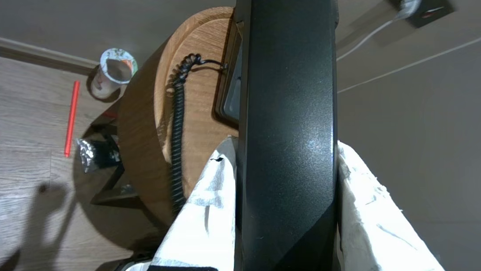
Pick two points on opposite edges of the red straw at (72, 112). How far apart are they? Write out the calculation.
True size ~ 23.7 cm
Opposite edges: (66, 157), (77, 80)
Apparent size = sqrt((77 - 66)**2 + (157 - 80)**2) = 78 px
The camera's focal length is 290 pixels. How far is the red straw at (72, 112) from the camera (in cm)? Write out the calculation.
Distance = focal length * true size / apparent size = 290 * 23.7 / 78 = 88.1 cm
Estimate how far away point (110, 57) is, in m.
0.764
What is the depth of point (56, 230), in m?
0.773
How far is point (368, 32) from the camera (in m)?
0.750
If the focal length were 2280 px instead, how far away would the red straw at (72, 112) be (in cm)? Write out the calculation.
Distance = focal length * true size / apparent size = 2280 * 23.7 / 78 = 692.8 cm
